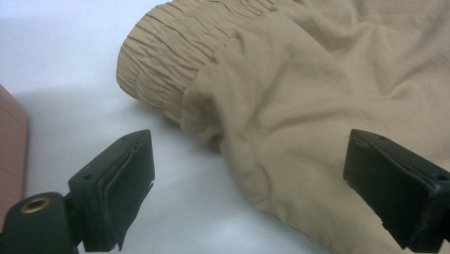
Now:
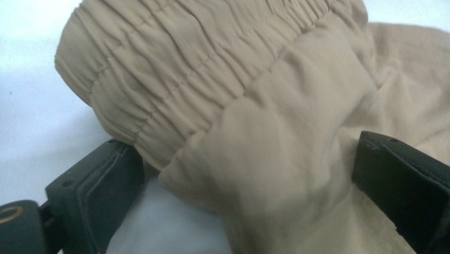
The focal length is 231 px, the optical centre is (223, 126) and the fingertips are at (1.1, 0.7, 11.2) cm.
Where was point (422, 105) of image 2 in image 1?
[403, 48]
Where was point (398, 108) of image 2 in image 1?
[377, 54]
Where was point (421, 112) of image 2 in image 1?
[400, 53]
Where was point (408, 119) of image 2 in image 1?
[387, 61]
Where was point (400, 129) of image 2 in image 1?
[380, 72]
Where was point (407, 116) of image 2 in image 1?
[385, 60]
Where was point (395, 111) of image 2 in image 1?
[374, 57]
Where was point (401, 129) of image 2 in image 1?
[381, 72]
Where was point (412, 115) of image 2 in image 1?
[391, 58]
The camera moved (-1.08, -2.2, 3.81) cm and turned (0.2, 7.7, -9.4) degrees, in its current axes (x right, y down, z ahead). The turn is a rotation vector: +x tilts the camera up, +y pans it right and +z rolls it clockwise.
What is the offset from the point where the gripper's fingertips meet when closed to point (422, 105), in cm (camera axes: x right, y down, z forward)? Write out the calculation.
Same point in image 1: (403, 48)
Lens distortion: small
With the camera's turn undone = (403, 48) rotated by (-0.2, -7.7, 9.4) degrees = (366, 81)
Shift in x = 366 − 422 = -56 px
Pixels from centre = 366 − 223 = 143 px
Depth = (focal length × move right − pixels from centre × move ahead) ÷ shift = (231 × (-1.08) − 143 × 3.81) ÷ (-56) = (-249.48 − 544.83) ÷ (-56) = -794.31 ÷ (-56) = 14.2 cm
Right of the camera ≈ 12.4 cm
Down from the camera ≈ -1.3 cm
From the fingertips = (right, down, depth) − fingertips = (12.4, -1.3, 14.2) − (1.1, 0.7, 11.2) = (11.3, -2.0, 3.0) cm
Between the fingers? no
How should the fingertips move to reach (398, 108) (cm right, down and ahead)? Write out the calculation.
Same point in image 1: (377, 54)
Lens distortion: small
With the camera's turn undone = (377, 54) rotated by (-0.2, -7.7, 9.4) degrees = (344, 82)
Shift in x = 344 − 398 = -54 px
Pixels from centre = 344 − 223 = 121 px
Depth = (focal length × move right − pixels from centre × move ahead) ÷ shift = (231 × (-1.08) − 121 × 3.81) ÷ (-54) = (-249.48 − 461.01) ÷ (-54) = -710.49 ÷ (-54) = 13.2 cm
Right of the camera = (x − centre x) × depth ÷ focal length = (398 − 223) × 13.2 ÷ 231 = 10.0 cm
Down from the camera = (y − centre y) × depth ÷ focal length = (108 − 126) × 13.2 ÷ 231 = -1.0 cm
From the fingertips = (right, down, depth) − fingertips = (10.0, -1.0, 13.2) − (1.1, 0.7, 11.2) = (8.9, -1.7, 2.0) cm
Between the fingers? no
